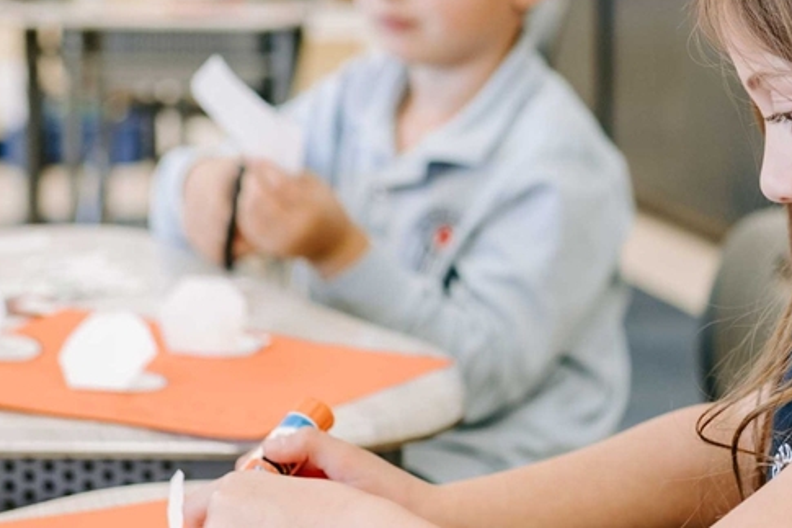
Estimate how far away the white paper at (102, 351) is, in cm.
129.2
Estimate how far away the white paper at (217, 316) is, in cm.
137.8
